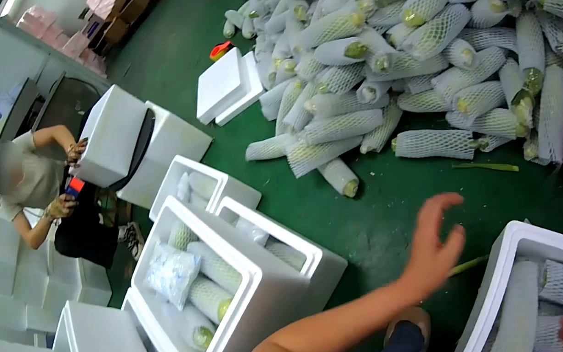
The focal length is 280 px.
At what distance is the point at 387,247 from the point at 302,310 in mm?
266

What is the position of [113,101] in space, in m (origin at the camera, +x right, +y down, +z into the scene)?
(-0.676, -0.317, 0.972)

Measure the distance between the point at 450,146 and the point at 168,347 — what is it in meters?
0.781

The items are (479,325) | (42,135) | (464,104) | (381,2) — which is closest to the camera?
(479,325)

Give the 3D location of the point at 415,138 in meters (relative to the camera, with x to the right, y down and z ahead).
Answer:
(0.336, -0.100, 0.653)

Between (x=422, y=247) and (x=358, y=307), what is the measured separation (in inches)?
4.77

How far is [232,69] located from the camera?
1229 millimetres

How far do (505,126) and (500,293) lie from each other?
1.324 ft

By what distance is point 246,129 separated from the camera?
1.133 m

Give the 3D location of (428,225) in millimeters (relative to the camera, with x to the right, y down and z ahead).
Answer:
(203, 64, 348)

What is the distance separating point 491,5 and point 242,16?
1.409 m

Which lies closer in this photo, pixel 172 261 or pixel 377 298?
pixel 377 298

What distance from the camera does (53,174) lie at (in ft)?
3.404

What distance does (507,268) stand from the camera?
11.00 inches

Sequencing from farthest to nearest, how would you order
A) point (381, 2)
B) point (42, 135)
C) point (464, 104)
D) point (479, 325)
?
1. point (42, 135)
2. point (381, 2)
3. point (464, 104)
4. point (479, 325)

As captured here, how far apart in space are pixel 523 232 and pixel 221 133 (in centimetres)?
116.7

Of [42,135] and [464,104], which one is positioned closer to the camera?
[464,104]

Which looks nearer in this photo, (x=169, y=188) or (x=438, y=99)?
(x=438, y=99)

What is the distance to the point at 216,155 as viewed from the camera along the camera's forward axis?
1182 millimetres

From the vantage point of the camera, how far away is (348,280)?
0.688 meters

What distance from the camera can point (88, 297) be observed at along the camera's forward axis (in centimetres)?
114.6

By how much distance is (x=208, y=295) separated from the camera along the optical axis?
0.489 m

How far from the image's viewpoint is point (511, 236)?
292 millimetres
